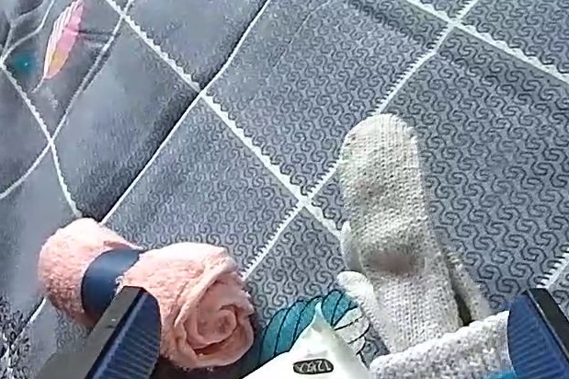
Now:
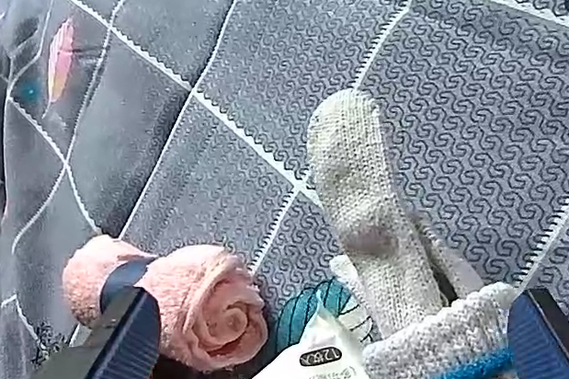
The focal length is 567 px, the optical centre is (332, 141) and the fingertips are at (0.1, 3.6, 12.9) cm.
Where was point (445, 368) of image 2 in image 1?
out of view
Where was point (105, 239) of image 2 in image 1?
[89, 223]
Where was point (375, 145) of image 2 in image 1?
[412, 170]
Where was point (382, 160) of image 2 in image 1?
[418, 184]
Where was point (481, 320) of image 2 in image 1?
[497, 341]
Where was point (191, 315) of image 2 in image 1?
[185, 311]
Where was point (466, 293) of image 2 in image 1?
[483, 316]
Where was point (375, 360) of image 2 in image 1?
[390, 370]
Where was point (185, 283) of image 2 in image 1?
[182, 277]
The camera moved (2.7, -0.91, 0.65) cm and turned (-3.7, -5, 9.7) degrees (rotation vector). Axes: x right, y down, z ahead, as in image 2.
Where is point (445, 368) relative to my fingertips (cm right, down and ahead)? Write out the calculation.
Same point in image 1: out of view, so can't triangulate
Depth by eye ≈ 13.0 cm
Right of the camera ≈ 2.8 cm
Down from the camera ≈ 5.6 cm
From the fingertips = (right, down, depth) − fingertips = (2.8, 5.6, 13.0) − (0.1, 3.6, 12.9) = (2.7, 2.0, 0.1) cm
Is that point where the fingertips would close? no
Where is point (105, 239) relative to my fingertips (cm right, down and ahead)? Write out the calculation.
Same point in image 1: (89, 223)
Lens distortion: large, but it has little effect on this depth
With the camera's turn undone = (89, 223) rotated by (3.7, 5, -9.7) degrees = (161, 218)
Disparity in x = 161 − 105 = 56 px
Pixels from centre = 161 − 332 = -171 px
Depth = (focal length × move right − pixels from centre × move ahead) / disparity = (567 × 2.7 − (-171) × 0.65) / 56 = (1530.9 − (-111.15)) / 56 = 1642.05 / 56 = 29.3 cm
Right of the camera ≈ -12.6 cm
Down from the camera ≈ 5.4 cm
From the fingertips = (right, down, depth) − fingertips = (-12.6, 5.4, 29.3) − (0.1, 3.6, 12.9) = (-12.7, 1.8, 16.4) cm
Is that point where the fingertips would close? no
